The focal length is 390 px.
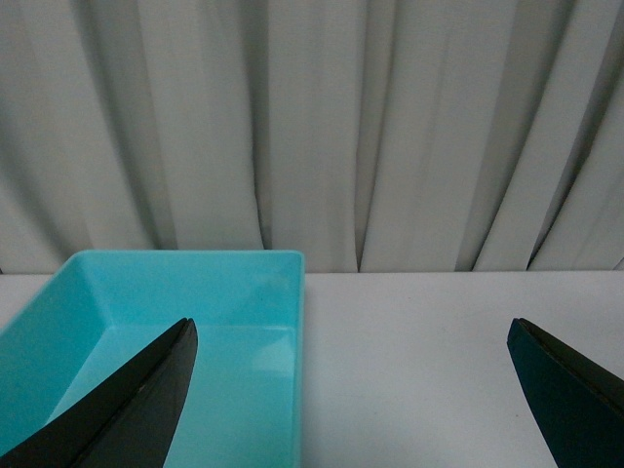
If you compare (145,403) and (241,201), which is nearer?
(145,403)

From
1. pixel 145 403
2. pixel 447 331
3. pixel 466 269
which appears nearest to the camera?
pixel 145 403

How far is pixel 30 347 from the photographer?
1.103 feet

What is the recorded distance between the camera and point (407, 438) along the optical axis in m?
0.347

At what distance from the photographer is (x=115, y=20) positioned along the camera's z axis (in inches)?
15.09

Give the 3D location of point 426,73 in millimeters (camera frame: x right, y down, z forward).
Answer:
(116, -168, 392)

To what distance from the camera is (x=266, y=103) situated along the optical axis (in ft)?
1.380

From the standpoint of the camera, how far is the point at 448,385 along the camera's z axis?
395mm

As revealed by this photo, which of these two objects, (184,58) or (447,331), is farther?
(447,331)

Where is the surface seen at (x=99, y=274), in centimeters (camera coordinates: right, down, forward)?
(-22.6, 3.7, 41.3)

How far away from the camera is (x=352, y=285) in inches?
20.83

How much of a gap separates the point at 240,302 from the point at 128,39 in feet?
0.971

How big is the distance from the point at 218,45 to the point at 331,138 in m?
0.147

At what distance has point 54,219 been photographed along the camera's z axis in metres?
0.507

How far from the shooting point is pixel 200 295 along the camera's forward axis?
0.424 metres

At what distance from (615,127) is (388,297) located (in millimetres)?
320

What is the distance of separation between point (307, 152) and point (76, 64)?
24.5cm

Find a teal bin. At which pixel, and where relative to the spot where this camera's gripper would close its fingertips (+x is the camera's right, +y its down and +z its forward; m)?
[244,370], offset (-0.078, 0.114, 0.299)
